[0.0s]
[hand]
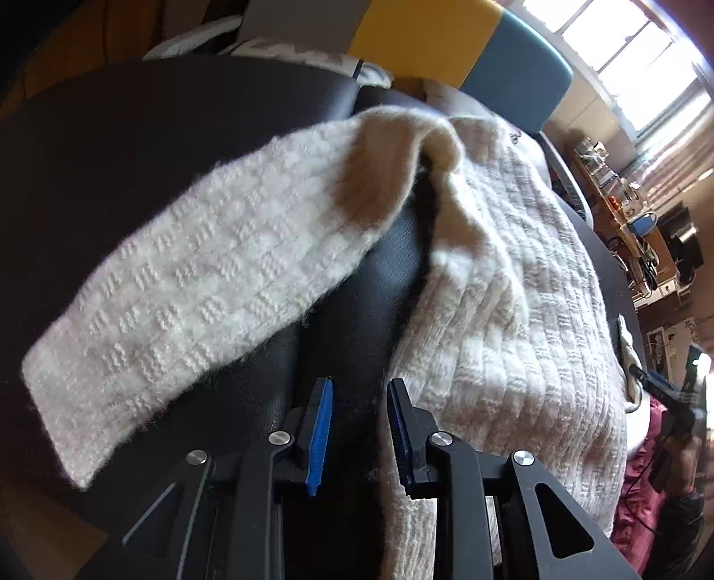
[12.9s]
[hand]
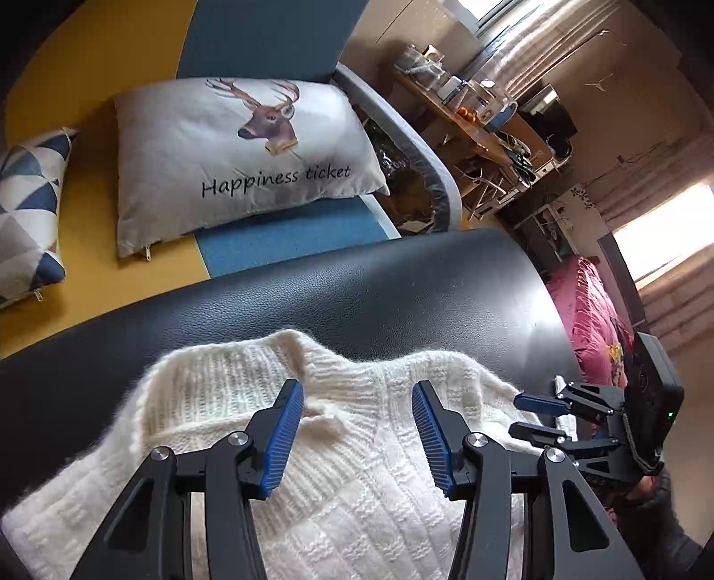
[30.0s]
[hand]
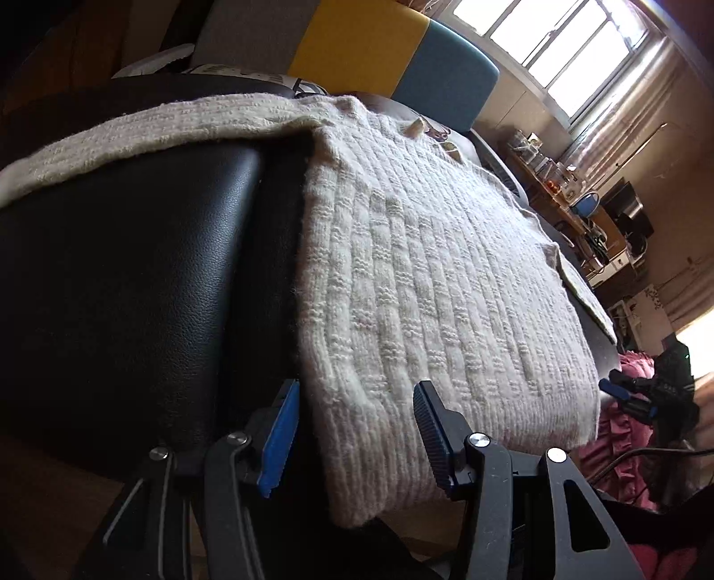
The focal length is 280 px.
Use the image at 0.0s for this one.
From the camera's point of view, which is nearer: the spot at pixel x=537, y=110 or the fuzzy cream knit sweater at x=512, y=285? the fuzzy cream knit sweater at x=512, y=285
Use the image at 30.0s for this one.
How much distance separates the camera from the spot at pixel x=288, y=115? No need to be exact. about 24 cm
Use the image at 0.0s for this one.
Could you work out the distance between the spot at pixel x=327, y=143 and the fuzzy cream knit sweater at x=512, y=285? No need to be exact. about 19 cm
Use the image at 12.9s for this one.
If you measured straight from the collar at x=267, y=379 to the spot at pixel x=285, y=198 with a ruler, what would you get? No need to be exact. about 38 cm
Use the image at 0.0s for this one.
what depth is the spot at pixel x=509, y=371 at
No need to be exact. about 15 cm
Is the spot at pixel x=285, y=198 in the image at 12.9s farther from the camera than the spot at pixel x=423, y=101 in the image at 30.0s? no
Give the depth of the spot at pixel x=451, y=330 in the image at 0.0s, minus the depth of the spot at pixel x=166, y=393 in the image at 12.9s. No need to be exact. 5 cm
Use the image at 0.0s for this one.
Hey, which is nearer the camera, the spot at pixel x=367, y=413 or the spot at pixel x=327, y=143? the spot at pixel x=367, y=413
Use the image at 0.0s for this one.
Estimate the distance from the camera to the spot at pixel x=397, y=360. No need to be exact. about 15 cm
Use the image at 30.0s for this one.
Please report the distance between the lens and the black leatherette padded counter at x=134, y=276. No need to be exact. about 11 cm
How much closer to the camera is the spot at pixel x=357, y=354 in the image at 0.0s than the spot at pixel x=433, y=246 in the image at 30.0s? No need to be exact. 8 cm
